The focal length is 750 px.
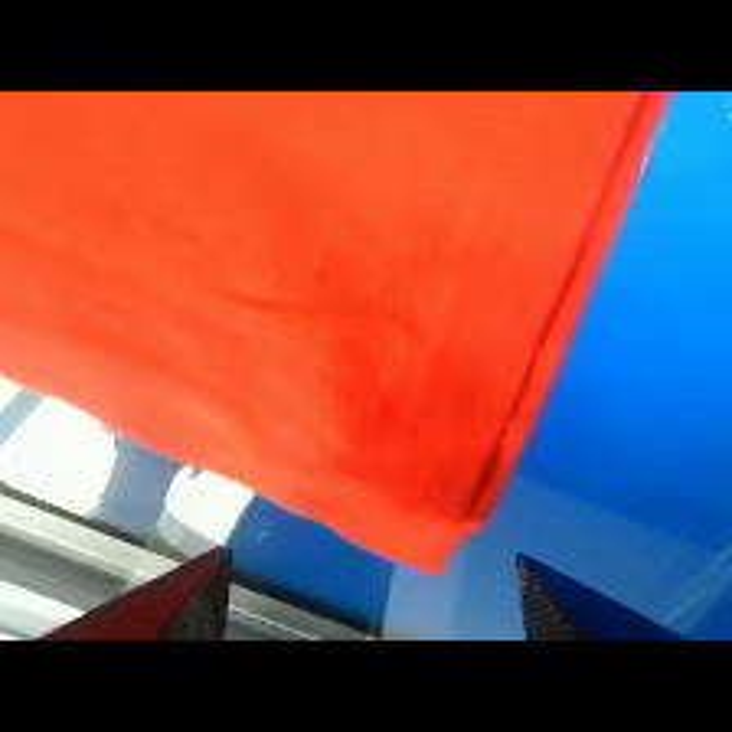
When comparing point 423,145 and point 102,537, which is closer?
point 423,145

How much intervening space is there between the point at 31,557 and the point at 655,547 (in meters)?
0.196

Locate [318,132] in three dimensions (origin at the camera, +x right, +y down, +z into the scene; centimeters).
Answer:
(0.0, -5.1, 14.0)

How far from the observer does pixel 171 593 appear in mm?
134

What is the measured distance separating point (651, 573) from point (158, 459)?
0.457 ft

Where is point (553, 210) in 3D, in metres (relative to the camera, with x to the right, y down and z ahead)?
(0.043, -0.036, 0.139)

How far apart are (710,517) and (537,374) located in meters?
0.063

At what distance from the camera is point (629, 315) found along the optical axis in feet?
0.502

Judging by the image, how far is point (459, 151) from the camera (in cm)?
13.7

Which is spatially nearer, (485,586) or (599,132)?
(599,132)

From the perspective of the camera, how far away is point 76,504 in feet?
0.775

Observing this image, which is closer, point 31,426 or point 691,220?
point 691,220

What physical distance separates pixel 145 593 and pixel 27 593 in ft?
0.530

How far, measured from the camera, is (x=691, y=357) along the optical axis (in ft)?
0.514

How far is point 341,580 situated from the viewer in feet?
0.766

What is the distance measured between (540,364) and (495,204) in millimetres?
38

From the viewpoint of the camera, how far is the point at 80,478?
0.228 m

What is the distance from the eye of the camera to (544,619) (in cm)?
14.3

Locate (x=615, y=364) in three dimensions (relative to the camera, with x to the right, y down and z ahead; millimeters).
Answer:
(64, -9, 161)

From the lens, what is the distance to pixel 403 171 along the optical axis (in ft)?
0.462

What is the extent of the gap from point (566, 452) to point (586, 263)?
5.3cm
